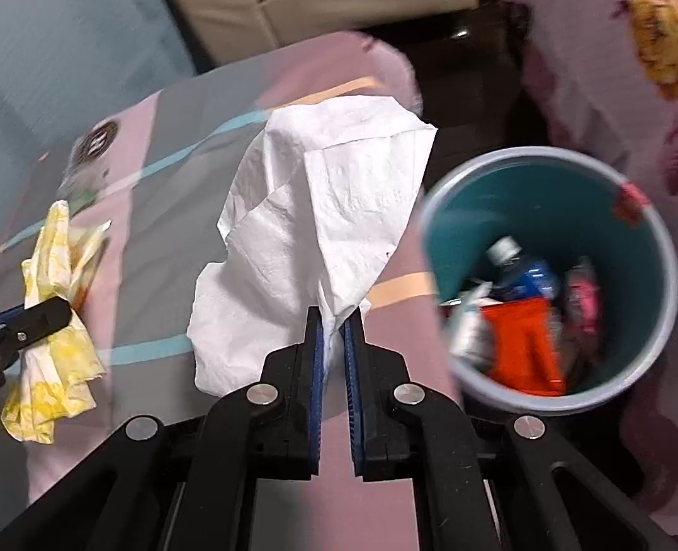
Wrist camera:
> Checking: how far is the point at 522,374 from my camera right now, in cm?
Estimated at 30.9cm.
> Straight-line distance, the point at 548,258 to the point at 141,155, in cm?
About 48.2cm.
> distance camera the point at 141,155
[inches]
15.3in from the camera.
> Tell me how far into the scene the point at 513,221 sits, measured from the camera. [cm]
That's 39.1cm.
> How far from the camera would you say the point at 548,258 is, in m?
I'd estimate 0.396m.
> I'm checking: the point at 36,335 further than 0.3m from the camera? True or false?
false
